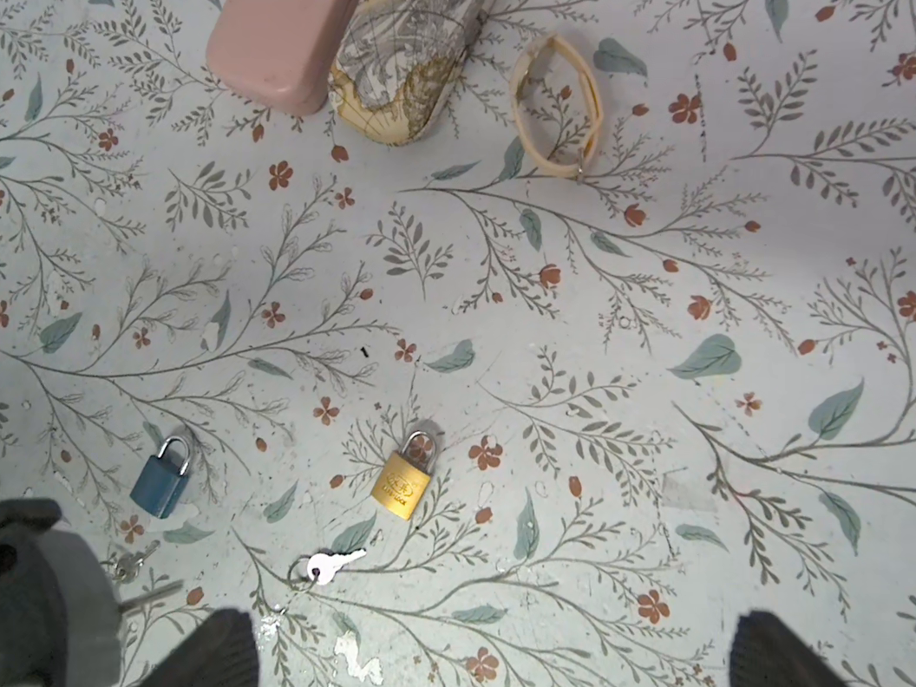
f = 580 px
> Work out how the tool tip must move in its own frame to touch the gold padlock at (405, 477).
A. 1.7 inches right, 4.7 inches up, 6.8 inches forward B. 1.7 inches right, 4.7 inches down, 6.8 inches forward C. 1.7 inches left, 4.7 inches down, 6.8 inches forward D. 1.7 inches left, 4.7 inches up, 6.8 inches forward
C.
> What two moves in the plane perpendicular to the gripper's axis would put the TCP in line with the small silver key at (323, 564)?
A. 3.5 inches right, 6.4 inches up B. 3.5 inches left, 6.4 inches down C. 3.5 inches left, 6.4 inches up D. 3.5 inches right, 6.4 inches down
B.
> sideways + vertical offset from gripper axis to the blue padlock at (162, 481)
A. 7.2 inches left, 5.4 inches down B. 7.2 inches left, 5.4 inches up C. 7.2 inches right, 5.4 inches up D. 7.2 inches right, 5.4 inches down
A.
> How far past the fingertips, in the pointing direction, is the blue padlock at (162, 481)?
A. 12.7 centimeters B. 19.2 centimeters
B.
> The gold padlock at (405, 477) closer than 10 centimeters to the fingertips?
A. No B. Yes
A.
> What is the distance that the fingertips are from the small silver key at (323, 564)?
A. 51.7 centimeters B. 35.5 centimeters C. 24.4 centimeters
C.
